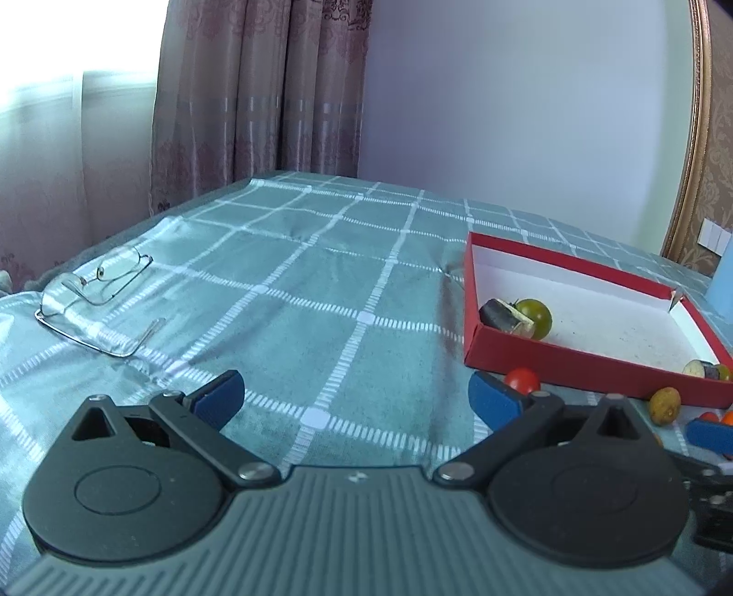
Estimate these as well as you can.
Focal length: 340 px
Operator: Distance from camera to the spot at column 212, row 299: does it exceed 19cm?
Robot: yes
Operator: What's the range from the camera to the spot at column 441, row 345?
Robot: 23.4cm
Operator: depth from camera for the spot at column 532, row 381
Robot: 18.1cm
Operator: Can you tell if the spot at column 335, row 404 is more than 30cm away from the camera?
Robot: no
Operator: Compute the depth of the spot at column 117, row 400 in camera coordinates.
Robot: 14.7cm
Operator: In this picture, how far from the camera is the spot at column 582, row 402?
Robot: 18.9cm
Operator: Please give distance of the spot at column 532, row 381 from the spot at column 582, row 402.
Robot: 5.6cm
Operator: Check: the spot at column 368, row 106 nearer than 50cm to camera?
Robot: no
